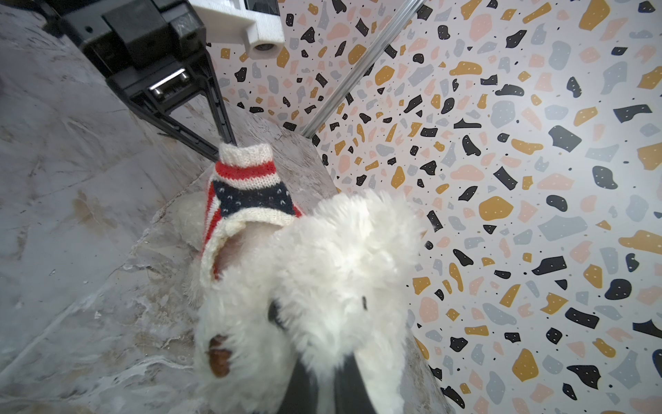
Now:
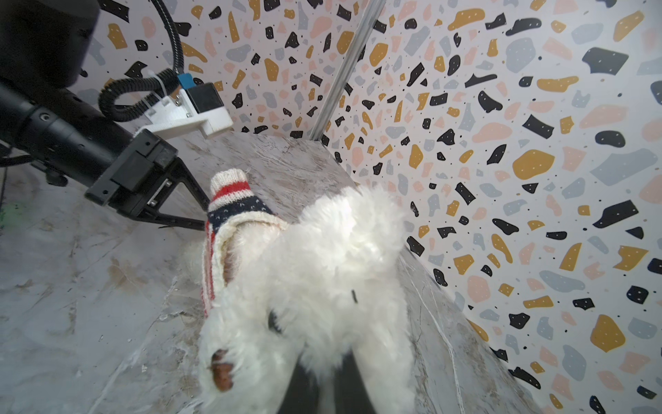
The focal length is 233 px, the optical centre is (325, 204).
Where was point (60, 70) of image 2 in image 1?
moved
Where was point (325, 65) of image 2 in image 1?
[333, 69]
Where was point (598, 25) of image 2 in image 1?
[565, 109]
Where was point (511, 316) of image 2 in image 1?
[452, 339]
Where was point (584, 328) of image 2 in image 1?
[509, 358]
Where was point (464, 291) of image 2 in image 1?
[416, 309]
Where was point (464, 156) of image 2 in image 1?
[440, 187]
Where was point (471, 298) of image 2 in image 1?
[421, 317]
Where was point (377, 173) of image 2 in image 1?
[359, 184]
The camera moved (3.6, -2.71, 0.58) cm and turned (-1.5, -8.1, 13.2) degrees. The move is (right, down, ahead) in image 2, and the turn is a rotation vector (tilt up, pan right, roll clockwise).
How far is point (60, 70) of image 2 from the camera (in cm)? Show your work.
In image 1: it moved, so can't triangulate
Depth by eye ≈ 16.2 cm
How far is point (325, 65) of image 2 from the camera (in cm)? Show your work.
In image 1: (333, 69)
Lens distortion: small, but non-square pixels can throw off triangulation
Depth by eye ≈ 75.8 cm
